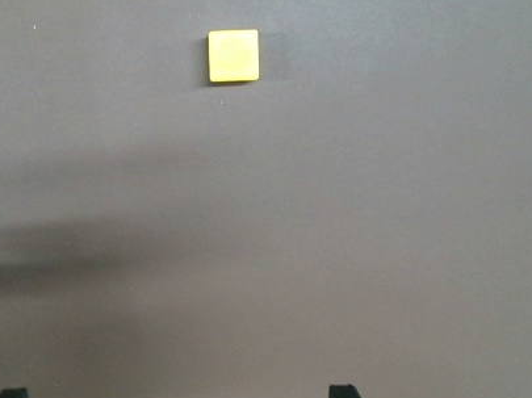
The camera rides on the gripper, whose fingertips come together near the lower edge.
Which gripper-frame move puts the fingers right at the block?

right 35 millimeters; up 175 millimeters; forward 382 millimeters

